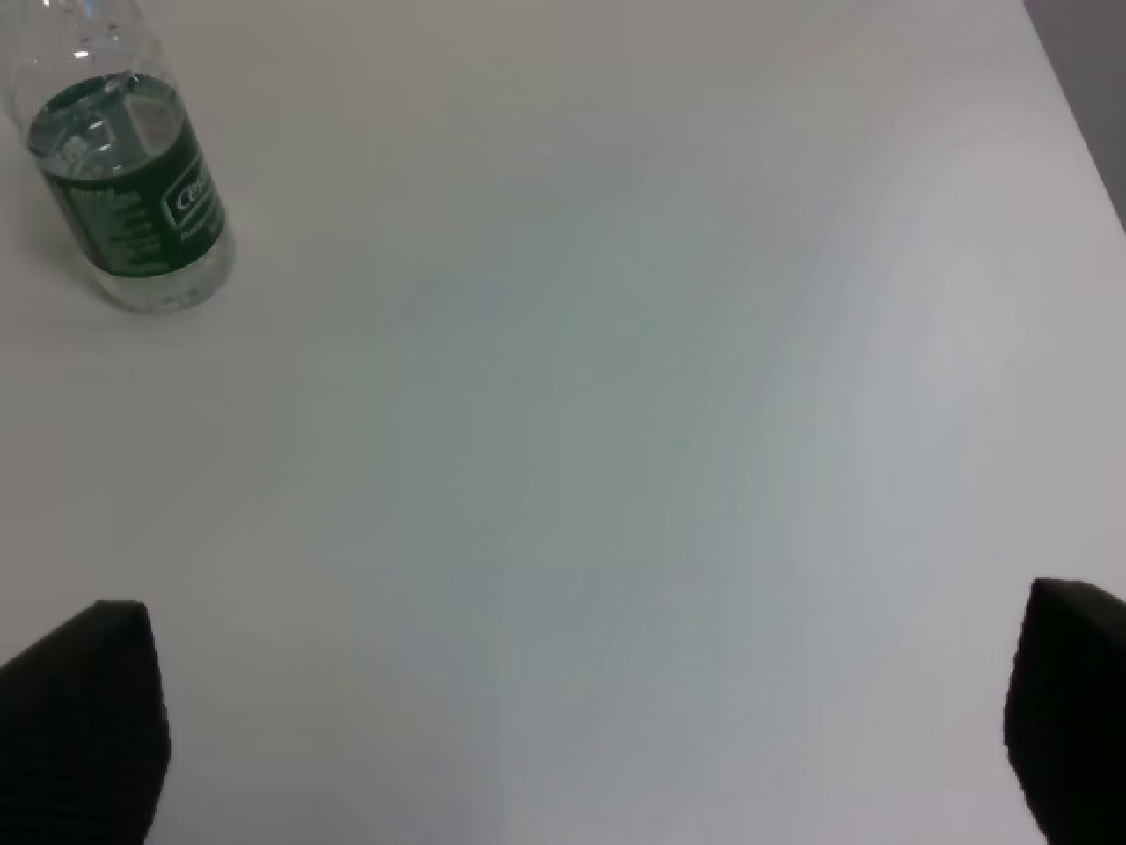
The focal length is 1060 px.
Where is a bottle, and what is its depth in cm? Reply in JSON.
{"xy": [92, 97], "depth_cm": 37.1}
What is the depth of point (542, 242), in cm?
47.0
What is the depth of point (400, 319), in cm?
44.3
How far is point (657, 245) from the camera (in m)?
0.470
